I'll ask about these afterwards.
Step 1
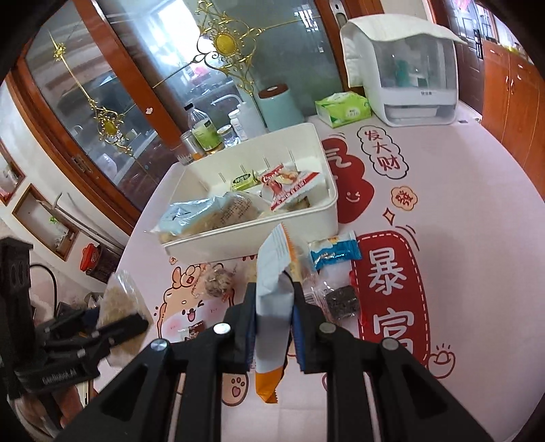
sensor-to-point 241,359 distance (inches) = 2.6
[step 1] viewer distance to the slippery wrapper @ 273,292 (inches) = 3.5
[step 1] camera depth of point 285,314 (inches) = 3.7
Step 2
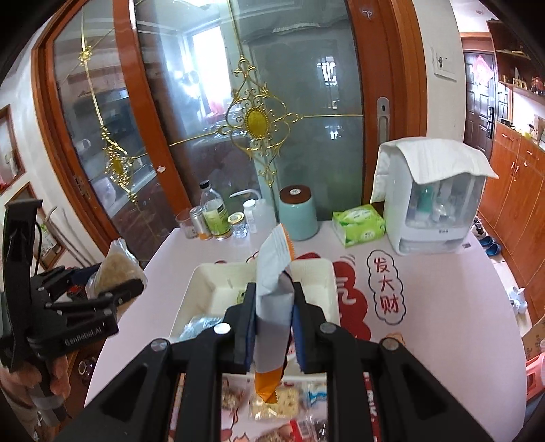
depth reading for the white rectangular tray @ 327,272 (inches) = 16.9
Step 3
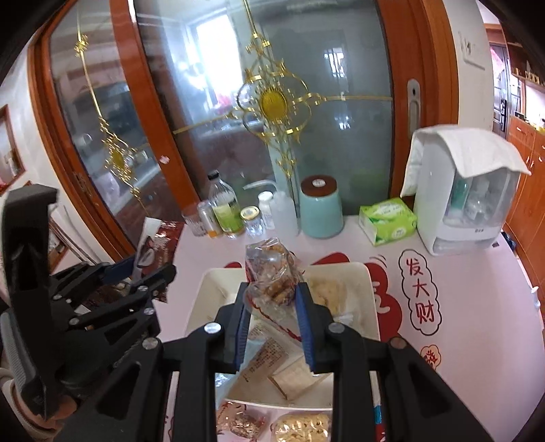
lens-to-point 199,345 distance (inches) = 2.6
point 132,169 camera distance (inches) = 25.8
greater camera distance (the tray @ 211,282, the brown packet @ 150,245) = tray
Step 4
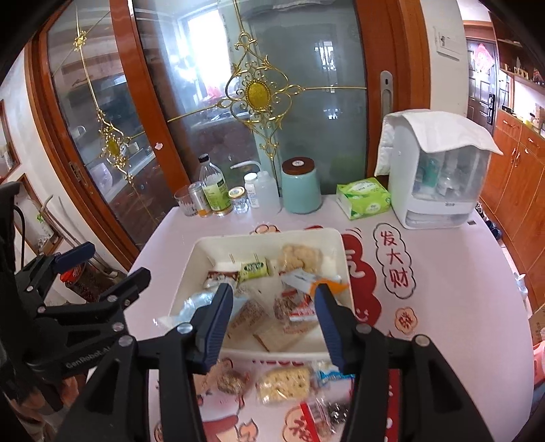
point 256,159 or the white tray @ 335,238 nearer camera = white tray @ 335,238
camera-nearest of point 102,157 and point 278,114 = point 278,114
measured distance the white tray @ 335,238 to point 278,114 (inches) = 14.5
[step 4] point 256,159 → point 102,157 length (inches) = 30.6
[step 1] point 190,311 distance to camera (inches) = 12.9
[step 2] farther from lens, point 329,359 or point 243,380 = point 243,380
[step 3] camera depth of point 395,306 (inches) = 13.6
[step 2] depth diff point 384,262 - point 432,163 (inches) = 6.8
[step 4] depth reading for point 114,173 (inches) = 28.9
